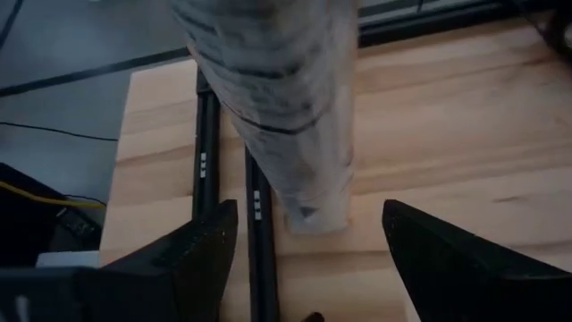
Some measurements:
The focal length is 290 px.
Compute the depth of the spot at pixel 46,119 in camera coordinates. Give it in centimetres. About 159.1 centimetres.
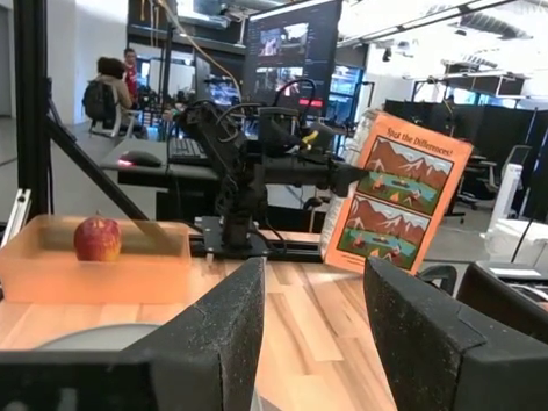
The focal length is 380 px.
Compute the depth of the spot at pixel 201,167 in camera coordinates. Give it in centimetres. About 123.0 centimetres.
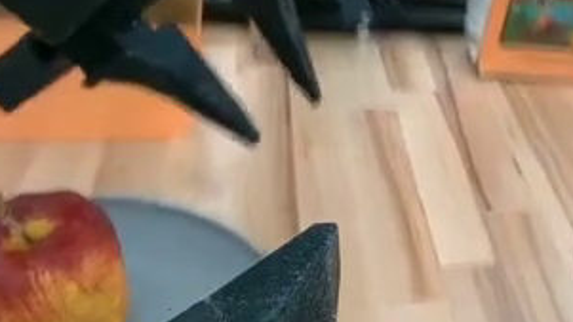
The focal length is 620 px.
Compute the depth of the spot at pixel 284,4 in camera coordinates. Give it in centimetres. About 26.9 centimetres.
